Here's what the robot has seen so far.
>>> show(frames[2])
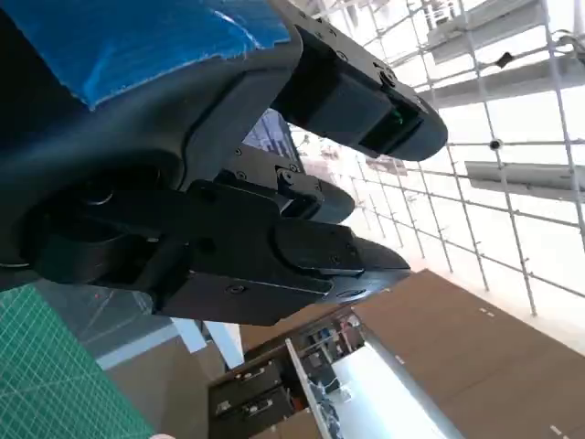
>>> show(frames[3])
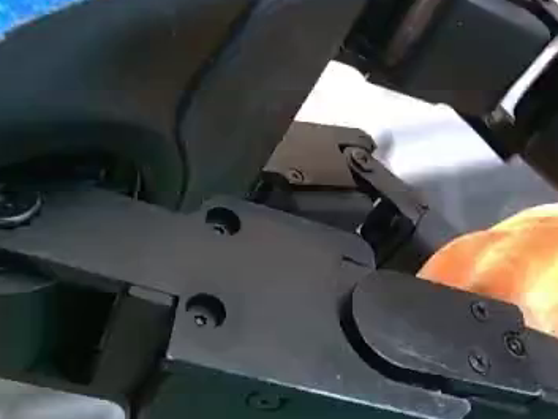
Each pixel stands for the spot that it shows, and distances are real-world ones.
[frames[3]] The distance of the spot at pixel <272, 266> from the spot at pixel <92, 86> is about 2.8 cm.
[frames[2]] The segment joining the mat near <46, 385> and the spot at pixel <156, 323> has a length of 100.4 cm.
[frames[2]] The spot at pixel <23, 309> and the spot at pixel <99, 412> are 14.0 cm apart.
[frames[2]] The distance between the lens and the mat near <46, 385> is 32.7 cm.
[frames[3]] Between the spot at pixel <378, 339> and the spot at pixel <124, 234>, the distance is 3.1 cm.
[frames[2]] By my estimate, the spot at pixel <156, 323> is 127.5 cm from the camera.
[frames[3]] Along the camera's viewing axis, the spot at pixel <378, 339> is 7.1 cm out.
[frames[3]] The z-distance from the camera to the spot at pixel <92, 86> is 6.1 cm.
